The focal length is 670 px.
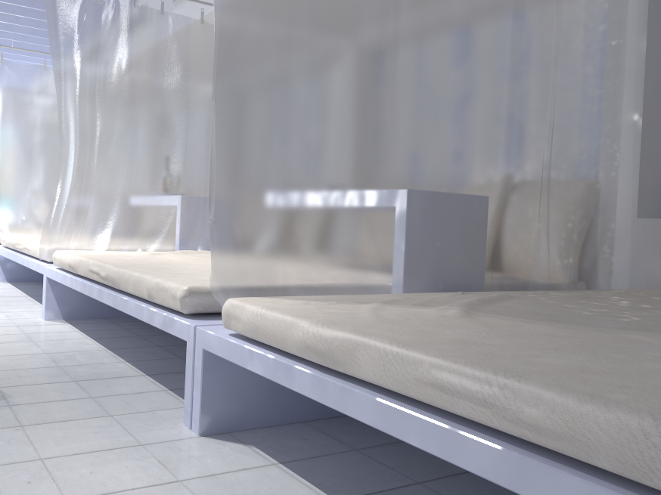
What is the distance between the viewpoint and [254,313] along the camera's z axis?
165 cm

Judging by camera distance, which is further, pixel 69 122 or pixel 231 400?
pixel 69 122

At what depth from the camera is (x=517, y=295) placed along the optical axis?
214cm

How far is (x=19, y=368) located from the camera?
2576 millimetres

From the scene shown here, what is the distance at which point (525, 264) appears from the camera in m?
2.69

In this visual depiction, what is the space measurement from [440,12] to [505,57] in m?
0.37

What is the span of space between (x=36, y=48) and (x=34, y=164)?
2.65 meters

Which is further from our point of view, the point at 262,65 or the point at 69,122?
the point at 69,122

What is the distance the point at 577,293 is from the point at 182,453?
1466mm

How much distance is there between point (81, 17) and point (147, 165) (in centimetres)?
91

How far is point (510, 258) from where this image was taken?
2.66 metres

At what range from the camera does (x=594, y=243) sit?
296cm

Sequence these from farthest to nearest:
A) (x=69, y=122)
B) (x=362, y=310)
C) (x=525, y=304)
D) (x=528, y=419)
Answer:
(x=69, y=122) → (x=525, y=304) → (x=362, y=310) → (x=528, y=419)

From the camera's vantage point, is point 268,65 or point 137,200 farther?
point 137,200

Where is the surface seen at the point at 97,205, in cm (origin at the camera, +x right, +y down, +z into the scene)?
(-136, -25, 392)

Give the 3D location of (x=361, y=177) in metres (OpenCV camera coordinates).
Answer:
(0.10, -0.23, 2.22)

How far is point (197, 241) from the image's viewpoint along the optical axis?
429cm

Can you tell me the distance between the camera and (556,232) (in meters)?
2.80

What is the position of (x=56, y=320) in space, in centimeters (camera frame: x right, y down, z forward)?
(-154, 41, 376)

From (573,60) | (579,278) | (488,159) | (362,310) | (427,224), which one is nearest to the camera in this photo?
(362,310)

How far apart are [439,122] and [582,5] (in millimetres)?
977

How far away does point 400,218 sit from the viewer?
7.66 feet

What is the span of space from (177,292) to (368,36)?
1.04m
